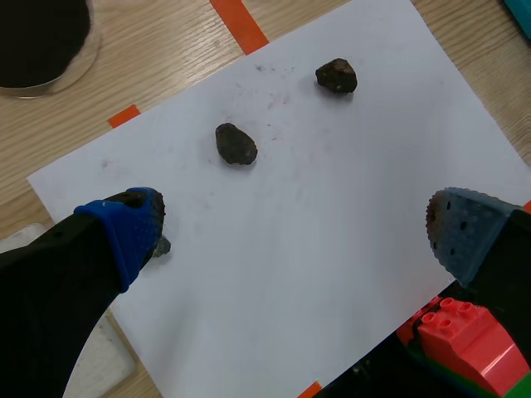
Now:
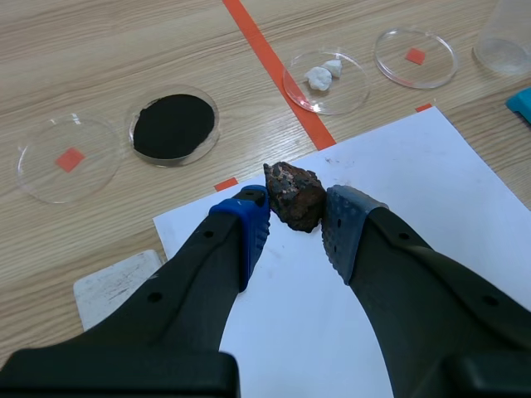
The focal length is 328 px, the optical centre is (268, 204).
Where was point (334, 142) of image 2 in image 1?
[266, 40]
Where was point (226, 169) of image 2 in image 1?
[122, 93]
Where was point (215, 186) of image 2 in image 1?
[109, 121]
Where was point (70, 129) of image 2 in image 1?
out of view
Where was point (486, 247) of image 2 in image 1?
[445, 165]
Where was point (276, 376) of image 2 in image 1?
[221, 345]
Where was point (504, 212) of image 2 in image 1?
[465, 120]
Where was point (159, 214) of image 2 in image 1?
[35, 170]
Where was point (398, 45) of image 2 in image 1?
out of view
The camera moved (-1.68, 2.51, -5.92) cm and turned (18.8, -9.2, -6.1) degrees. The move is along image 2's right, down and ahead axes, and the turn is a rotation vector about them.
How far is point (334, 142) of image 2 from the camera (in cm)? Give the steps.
In image 1: (266, 40)
Lens distortion: small
Without the rotation = (266, 40) rotated by (-18.8, 9.2, 6.1) degrees = (328, 161)
Disparity in y = 161 − 142 = 19 px
Pixels from centre = 161 − 204 = -43 px
Depth = (focal length × move down − pixels from centre × move ahead) / disparity = (328 × 2.51 − (-43) × (-5.92)) / 19 = (823.28 − 254.56) / 19 = 568.72 / 19 = 29.9 cm
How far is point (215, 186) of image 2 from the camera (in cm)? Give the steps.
In image 1: (109, 121)
Lens distortion: small
Without the rotation = (109, 121) rotated by (-18.8, 9.2, 6.1) degrees = (177, 220)
Disparity in x = 177 − 215 = -38 px
Pixels from centre = 177 − 268 = -91 px
Depth = (focal length × move right − pixels from centre × move ahead) / disparity = (328 × (-1.68) − (-91) × (-5.92)) / (-38) = (-551.04 − 538.72) / (-38) = -1089.76 / (-38) = 28.7 cm
